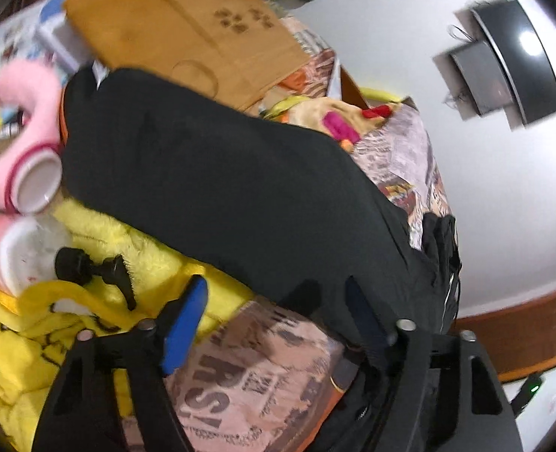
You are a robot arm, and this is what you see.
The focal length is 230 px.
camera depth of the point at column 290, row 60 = 39.3cm
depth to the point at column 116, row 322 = 10.0cm
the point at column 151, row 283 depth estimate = 11.7cm
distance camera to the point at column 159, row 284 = 11.9cm
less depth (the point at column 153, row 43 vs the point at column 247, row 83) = the point at column 153, row 43
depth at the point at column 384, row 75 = 99.6cm
